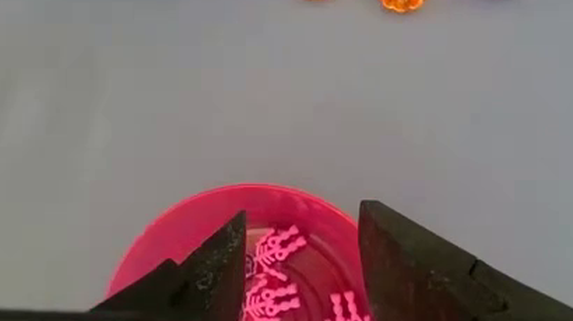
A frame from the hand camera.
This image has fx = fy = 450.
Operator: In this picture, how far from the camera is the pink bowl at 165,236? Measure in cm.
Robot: 18.1 cm
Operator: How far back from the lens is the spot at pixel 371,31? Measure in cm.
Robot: 22.7 cm
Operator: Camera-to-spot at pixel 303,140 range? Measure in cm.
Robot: 22.1 cm
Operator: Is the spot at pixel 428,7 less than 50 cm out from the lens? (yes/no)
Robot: Yes
